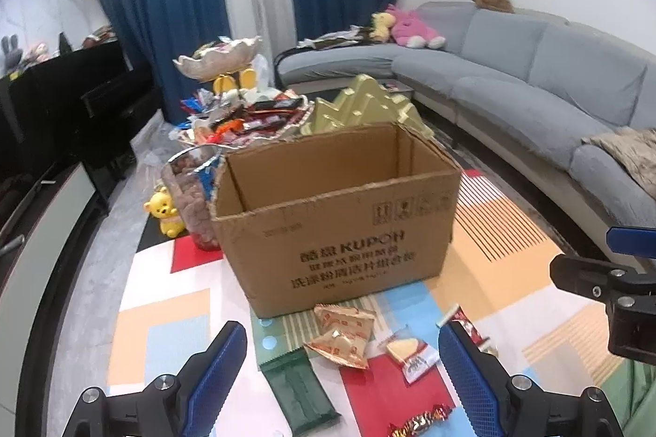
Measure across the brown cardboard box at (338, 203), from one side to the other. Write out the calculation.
Actual size ≈ 20.2 cm
Edge pixels: (324, 133), (357, 296)
Size in pixels = √((357 − 324)² + (296 − 133)²) = 166 px
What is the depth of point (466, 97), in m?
1.071
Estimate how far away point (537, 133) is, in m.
0.765
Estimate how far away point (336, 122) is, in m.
0.402
